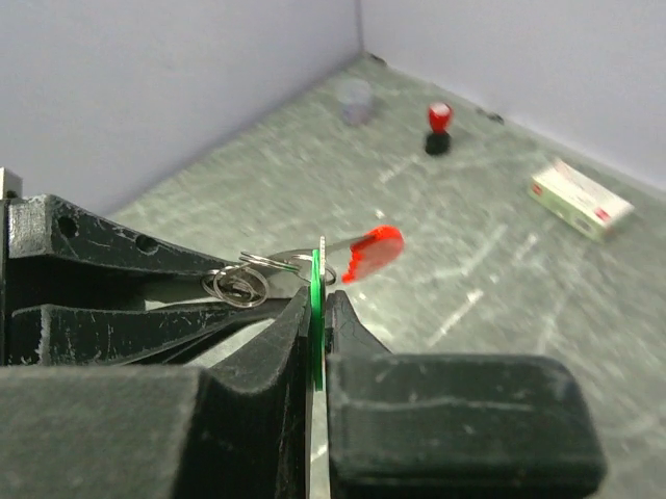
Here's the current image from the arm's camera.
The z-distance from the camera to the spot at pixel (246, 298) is 0.19 m.
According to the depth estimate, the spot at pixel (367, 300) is 0.51 m from the camera.
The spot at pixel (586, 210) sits 0.50 m from the camera.
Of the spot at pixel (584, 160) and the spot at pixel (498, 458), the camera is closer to the spot at pixel (498, 458).
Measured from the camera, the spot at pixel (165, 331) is 0.16 m away.
